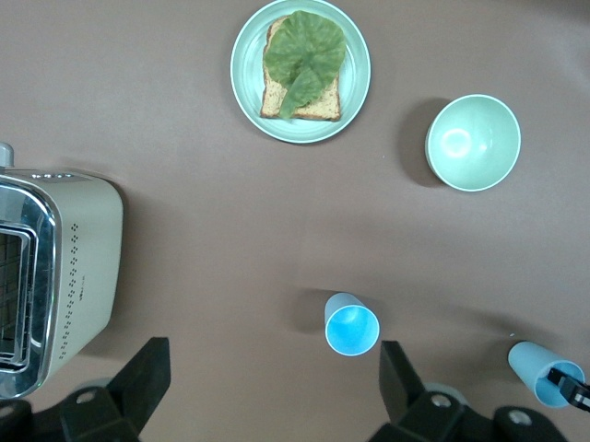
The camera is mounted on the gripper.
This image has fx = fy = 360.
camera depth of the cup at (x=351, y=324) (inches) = 22
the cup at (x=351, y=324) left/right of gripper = right
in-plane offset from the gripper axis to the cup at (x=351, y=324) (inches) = right by 4, down by 5
